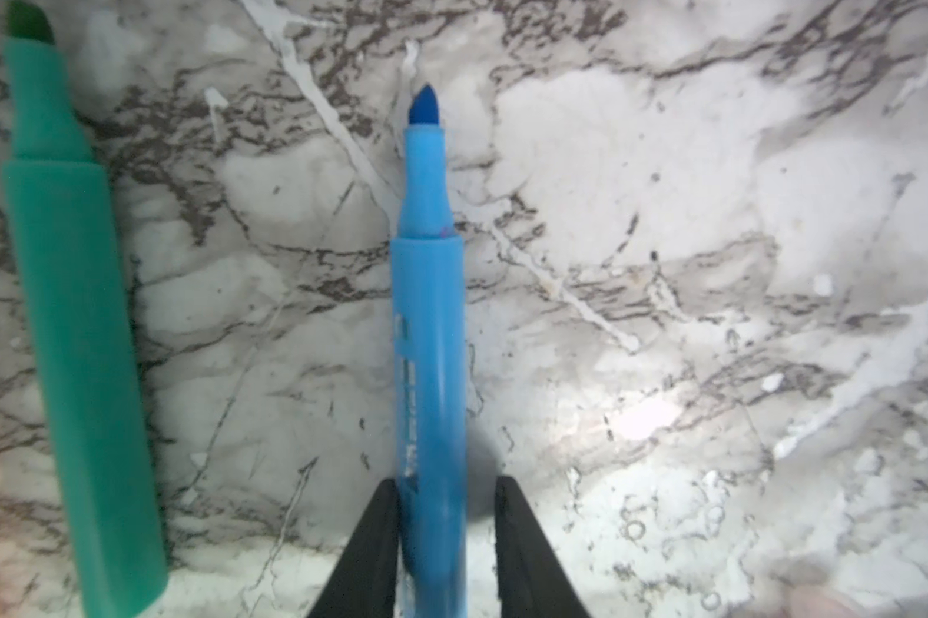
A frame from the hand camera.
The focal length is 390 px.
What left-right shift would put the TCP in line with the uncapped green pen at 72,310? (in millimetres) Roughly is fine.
Left: 72 mm
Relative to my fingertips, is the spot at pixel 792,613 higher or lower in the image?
Lower
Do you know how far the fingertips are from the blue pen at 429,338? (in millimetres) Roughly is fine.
About 42 mm
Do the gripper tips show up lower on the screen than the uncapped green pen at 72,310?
Yes
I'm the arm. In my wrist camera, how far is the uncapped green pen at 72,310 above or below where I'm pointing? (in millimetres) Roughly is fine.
Up: 47 mm
